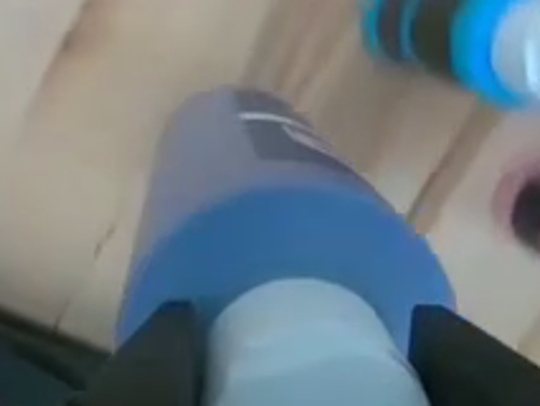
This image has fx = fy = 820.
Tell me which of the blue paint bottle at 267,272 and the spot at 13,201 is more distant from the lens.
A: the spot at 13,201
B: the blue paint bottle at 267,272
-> A
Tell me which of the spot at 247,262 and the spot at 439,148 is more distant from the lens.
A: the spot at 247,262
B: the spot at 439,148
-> B
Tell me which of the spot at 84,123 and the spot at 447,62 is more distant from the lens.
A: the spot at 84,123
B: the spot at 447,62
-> A
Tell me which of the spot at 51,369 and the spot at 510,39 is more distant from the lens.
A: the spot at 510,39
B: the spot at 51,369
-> B
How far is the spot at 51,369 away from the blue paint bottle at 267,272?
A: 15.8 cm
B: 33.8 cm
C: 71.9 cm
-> A
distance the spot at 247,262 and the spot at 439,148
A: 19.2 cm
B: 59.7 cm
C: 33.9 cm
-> A
